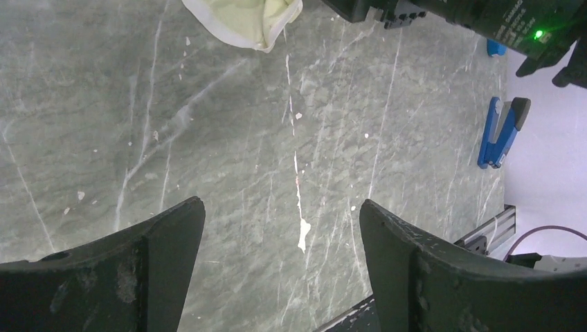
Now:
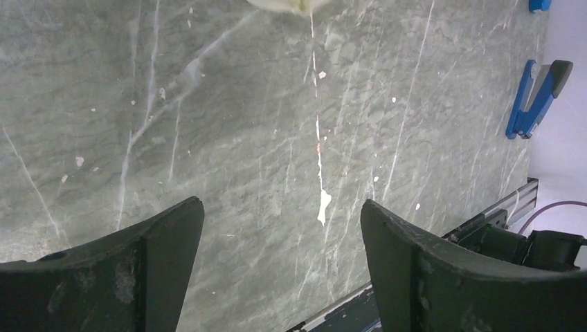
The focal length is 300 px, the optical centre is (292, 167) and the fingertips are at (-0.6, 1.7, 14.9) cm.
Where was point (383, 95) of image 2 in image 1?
[356, 131]
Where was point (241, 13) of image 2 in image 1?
[225, 67]
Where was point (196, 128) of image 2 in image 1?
[185, 165]
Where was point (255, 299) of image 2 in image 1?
[239, 325]
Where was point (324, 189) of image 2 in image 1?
[304, 218]
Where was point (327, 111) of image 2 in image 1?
[304, 147]
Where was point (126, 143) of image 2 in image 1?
[122, 179]
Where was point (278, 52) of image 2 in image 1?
[258, 98]
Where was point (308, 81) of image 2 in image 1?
[285, 122]
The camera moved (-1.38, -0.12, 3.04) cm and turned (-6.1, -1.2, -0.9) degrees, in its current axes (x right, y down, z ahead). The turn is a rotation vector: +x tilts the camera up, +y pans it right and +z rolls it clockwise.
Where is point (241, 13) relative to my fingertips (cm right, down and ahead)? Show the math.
Same point in image 1: (225, 67)
Lens distortion: small, but there's too little parallax to triangulate reliably
Depth ~ 22.8 cm
Right of the camera ~ -3.9 cm
Down from the camera ~ -11.9 cm
From the fingertips = (right, down, depth) - fingertips = (-3.9, -11.9, 22.8) - (-0.6, 1.7, 14.9) = (-3.3, -13.6, 7.9) cm
Would the fingertips close on that exact spot? no
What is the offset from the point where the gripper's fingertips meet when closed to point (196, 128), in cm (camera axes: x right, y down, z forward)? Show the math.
Same point in image 1: (185, 165)
Lens distortion: small
With the camera's turn undone = (185, 165) rotated by (6.1, 1.2, 0.9) degrees = (192, 131)
Parallax in x = 192 - 196 = -4 px, too small to triangulate
Depth ~ 22.3 cm
Right of the camera = (x - centre x) * depth / focal length = (196 - 292) * 22.3 / 300 = -7.1 cm
Down from the camera = (y - centre y) * depth / focal length = (128 - 167) * 22.3 / 300 = -2.9 cm
From the fingertips = (right, down, depth) - fingertips = (-7.1, -2.9, 22.3) - (-0.6, 1.7, 14.9) = (-6.5, -4.6, 7.4) cm
Would the fingertips close on that exact spot? no
